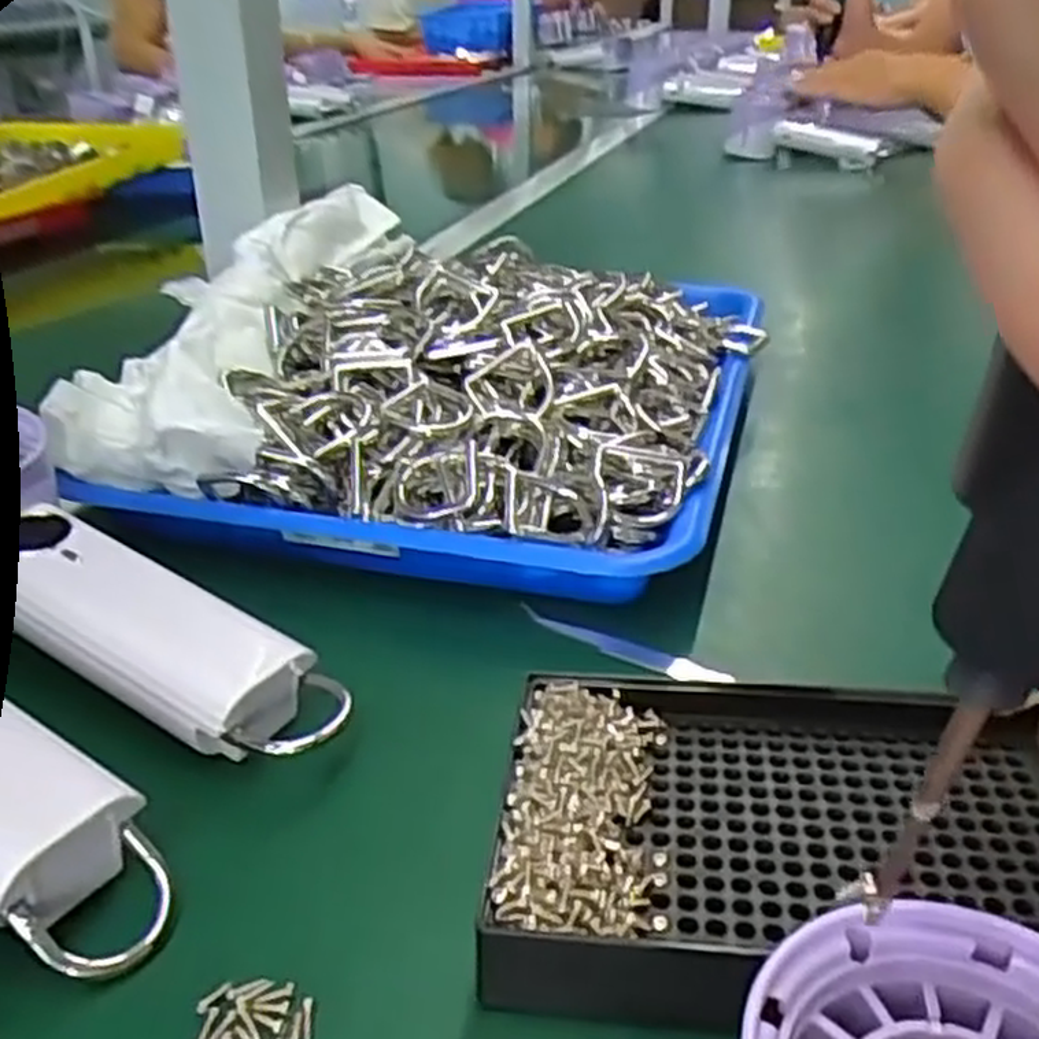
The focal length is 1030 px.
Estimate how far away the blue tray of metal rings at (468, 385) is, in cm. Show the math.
Edge pixels: (56, 380), (697, 556)
Real span ≈ 30.4 cm
Span in pixels = √((697 − 56)² + (556 − 380)²) = 665 px
Depth = focal length × real span ÷ span in pixels = 1030 × 30.4 ÷ 665 = 47.1 cm
